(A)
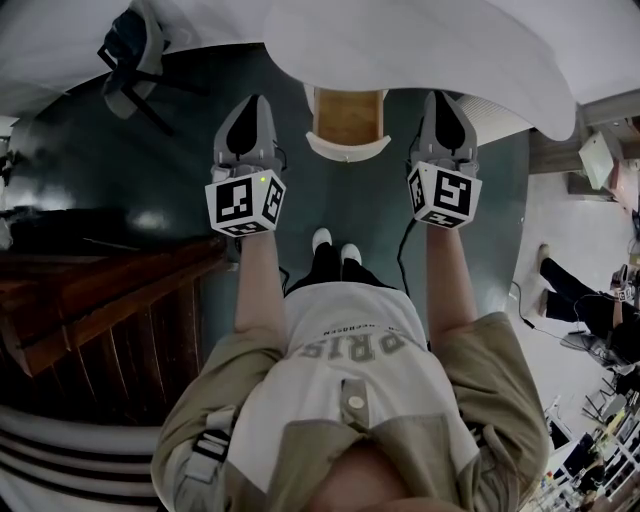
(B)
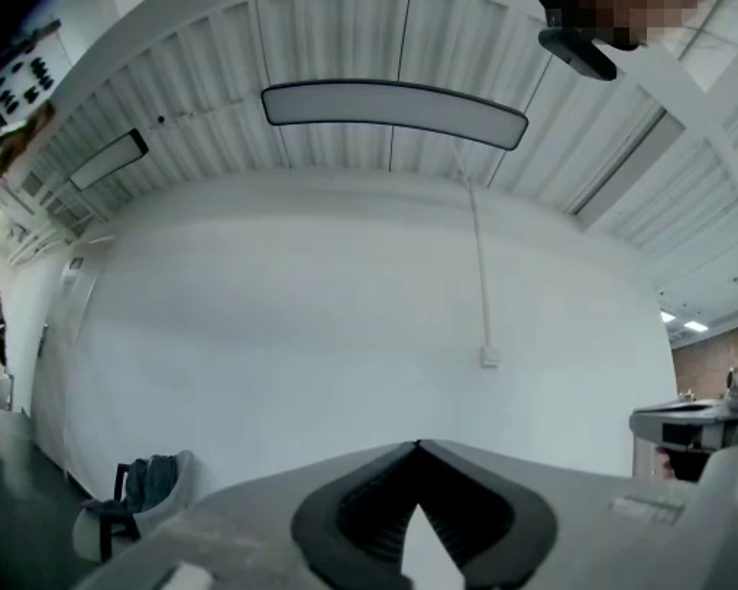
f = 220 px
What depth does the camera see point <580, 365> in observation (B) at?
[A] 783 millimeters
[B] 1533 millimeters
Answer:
A
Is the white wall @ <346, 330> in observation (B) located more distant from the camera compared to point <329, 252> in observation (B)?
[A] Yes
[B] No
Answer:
B
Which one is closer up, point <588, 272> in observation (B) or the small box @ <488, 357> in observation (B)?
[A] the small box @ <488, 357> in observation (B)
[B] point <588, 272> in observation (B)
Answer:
A
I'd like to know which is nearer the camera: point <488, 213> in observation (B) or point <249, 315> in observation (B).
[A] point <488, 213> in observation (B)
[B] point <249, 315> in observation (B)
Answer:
B
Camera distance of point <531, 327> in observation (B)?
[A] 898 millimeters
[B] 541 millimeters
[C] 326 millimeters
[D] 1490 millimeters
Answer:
A
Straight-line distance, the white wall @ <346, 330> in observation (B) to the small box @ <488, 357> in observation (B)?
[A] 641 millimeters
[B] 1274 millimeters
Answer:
A
